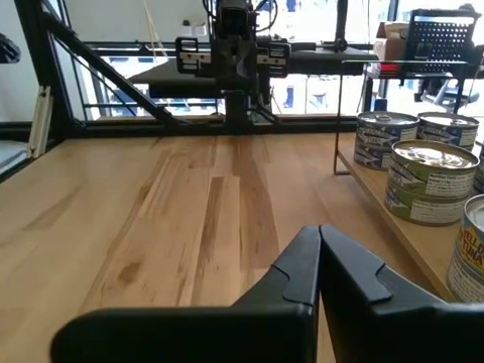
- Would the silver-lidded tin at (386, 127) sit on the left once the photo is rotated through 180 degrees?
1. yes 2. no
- 1
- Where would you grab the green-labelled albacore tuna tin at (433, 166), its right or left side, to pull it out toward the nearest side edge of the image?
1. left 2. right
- 2
